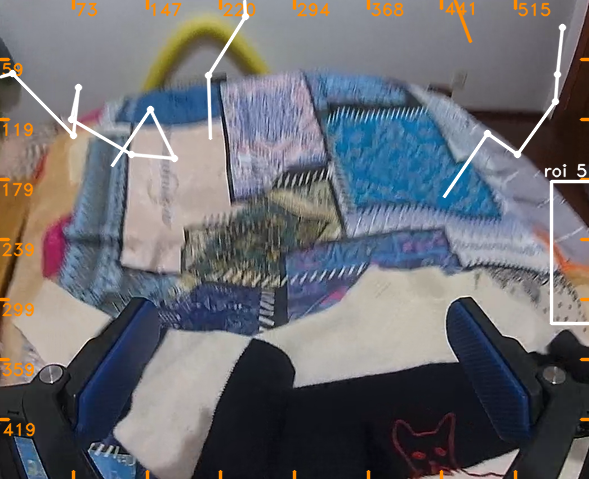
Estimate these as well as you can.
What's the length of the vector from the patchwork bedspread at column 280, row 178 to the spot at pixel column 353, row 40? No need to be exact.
Approximately 114 cm.
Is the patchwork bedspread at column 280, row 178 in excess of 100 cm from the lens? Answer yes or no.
No
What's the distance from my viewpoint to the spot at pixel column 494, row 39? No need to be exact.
About 138 cm from the camera.
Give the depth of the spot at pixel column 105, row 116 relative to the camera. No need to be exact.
Roughly 57 cm.
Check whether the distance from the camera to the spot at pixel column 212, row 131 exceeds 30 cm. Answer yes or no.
Yes
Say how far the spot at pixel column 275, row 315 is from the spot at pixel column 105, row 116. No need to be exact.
Just about 53 cm.
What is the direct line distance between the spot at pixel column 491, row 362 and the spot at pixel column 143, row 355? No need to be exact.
Looks like 10 cm.
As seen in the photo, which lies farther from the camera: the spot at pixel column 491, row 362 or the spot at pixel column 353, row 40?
It would be the spot at pixel column 353, row 40.
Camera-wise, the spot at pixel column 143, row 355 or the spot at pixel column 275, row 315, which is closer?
The nearer one is the spot at pixel column 143, row 355.
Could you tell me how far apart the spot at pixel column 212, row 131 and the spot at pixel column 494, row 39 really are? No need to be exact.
They're about 168 cm apart.
